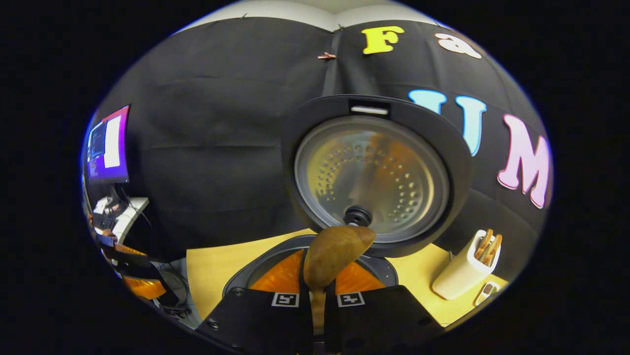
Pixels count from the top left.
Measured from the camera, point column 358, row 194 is 19cm away.
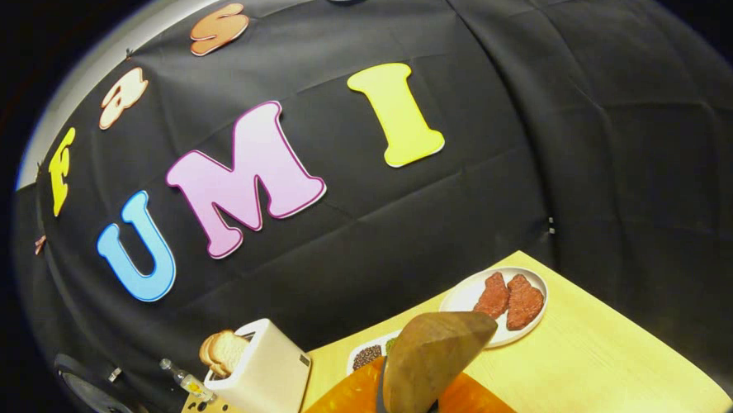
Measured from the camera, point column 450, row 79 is 67cm away.
